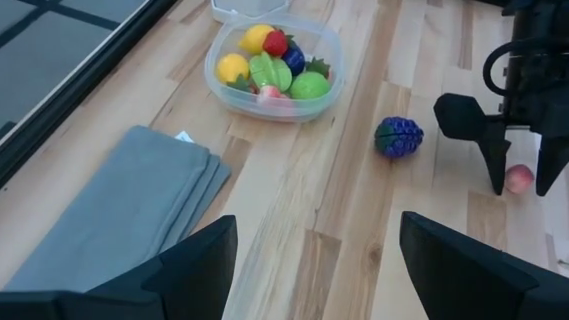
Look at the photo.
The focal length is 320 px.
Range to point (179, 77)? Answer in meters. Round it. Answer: 0.45 m
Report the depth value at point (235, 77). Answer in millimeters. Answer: 405 mm
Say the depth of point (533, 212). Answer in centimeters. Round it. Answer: 38 cm
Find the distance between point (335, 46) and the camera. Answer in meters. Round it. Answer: 0.45 m
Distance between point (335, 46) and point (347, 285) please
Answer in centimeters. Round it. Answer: 31 cm
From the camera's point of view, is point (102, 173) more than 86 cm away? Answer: No
